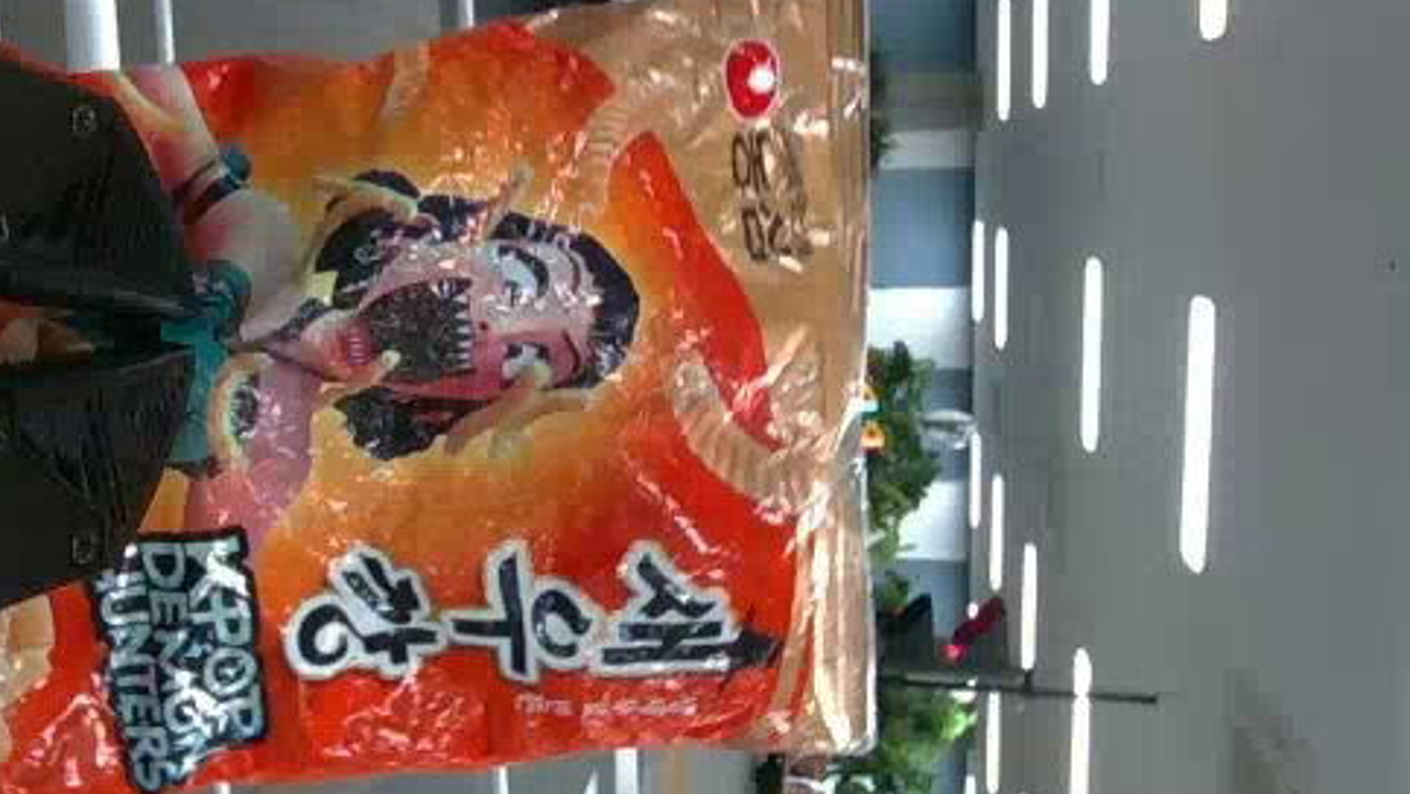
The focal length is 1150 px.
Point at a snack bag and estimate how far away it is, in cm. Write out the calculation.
Pixel: (506, 494)
Opposite edges: (282, 57), (391, 769)
Span in pixels = sqrt((391 - 282)^2 + (769 - 57)^2) = 720 px
True span: about 14.2 cm
Distance from the camera = focal length * true span / span in pixels = 1150 * 14.2 / 720 = 22.7 cm
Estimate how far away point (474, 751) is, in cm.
23.6
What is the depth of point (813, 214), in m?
0.217
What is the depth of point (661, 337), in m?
0.213
